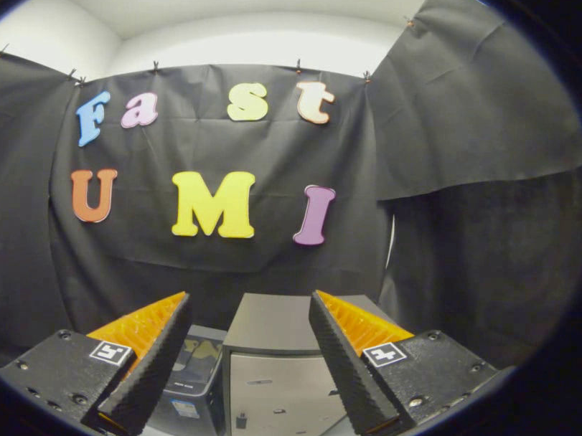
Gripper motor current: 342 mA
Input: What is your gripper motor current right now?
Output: My gripper motor current is 342 mA.
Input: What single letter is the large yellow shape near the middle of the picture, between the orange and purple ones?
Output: M
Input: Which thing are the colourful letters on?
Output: The black curtain
Input: Is the point at (278, 375) nearer to the camera than the spot at pixel (440, 288), or the other way round?
Output: The point at (278, 375)
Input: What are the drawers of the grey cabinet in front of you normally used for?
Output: Storage
